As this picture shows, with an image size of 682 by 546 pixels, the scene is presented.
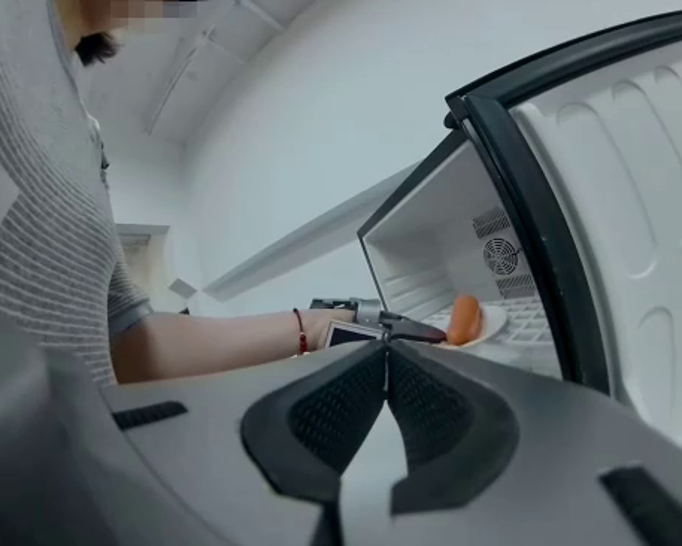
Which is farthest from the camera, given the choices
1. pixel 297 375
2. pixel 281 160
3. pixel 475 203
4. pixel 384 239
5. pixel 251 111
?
pixel 251 111

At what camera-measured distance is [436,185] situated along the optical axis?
0.281 m

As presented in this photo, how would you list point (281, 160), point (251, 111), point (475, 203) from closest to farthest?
1. point (475, 203)
2. point (281, 160)
3. point (251, 111)

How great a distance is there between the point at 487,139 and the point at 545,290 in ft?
0.405

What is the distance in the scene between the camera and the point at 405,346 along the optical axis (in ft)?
0.331

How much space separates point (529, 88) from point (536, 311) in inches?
11.93

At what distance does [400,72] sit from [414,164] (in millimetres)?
475

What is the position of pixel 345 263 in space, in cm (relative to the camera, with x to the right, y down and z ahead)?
(2.2, -4.9, 116.6)

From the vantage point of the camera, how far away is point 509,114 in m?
0.112

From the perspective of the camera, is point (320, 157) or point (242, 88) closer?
point (320, 157)

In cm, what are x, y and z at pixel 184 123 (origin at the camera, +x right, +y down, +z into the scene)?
(-166.8, -141.9, 182.0)

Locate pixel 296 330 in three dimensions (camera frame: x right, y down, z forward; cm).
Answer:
(-5.2, 6.6, 26.3)

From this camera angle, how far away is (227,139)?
5.052 ft

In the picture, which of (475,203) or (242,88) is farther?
(242,88)

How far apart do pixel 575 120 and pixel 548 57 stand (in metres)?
0.062

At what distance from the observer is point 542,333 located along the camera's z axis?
202 mm

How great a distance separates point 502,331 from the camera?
0.876 ft

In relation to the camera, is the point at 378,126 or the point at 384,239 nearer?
the point at 384,239

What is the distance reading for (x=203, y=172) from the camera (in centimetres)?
179.5

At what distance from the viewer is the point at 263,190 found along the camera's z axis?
4.307 feet

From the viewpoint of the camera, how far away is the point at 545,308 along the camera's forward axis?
0.428 feet

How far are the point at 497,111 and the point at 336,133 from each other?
103.5 cm

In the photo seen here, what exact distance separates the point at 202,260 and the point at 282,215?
1147 mm
